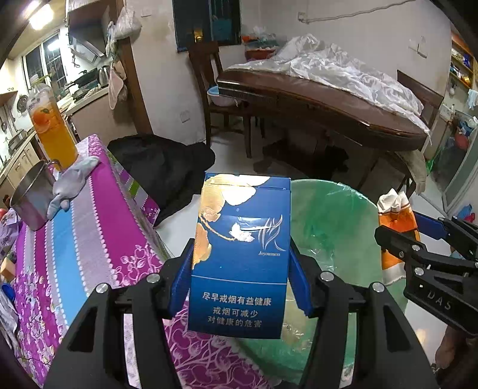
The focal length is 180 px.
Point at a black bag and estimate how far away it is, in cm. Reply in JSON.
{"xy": [161, 168], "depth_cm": 112.2}
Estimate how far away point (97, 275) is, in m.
0.162
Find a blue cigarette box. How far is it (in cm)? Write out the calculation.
Pixel: (242, 209)
Edges: (193, 251), (289, 259)
Size in the image = sqrt((289 - 193)**2 + (259 - 251)**2) = 96 px
Physical size ~ 5.3 cm
Depth = focal length * physical size / size in the image = 180 * 5.3 / 96 = 9.9 cm
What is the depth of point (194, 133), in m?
1.582
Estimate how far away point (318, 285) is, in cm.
6.9
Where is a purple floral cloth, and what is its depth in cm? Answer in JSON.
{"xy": [90, 215], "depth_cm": 22.4}
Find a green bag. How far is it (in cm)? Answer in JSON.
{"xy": [329, 215], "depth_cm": 27.5}
